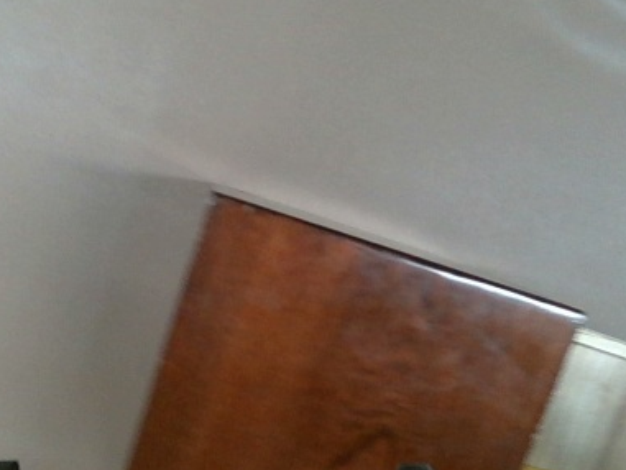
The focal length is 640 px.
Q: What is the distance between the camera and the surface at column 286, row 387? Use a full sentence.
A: From the lens, the surface at column 286, row 387 is about 41.2 cm away.
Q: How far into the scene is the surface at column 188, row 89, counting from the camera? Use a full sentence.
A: The estimated depth of the surface at column 188, row 89 from the camera is 59.1 cm.
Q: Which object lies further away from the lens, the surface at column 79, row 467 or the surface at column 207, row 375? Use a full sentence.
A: Between the surface at column 79, row 467 and the surface at column 207, row 375, the object deeper in the scene is the surface at column 79, row 467.
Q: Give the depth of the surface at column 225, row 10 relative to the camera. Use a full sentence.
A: Measured from the camera, the surface at column 225, row 10 is 58.9 cm away.
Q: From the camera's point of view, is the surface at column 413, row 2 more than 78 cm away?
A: no
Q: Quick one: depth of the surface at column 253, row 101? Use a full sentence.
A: The range from the camera to the surface at column 253, row 101 is 60.1 cm.
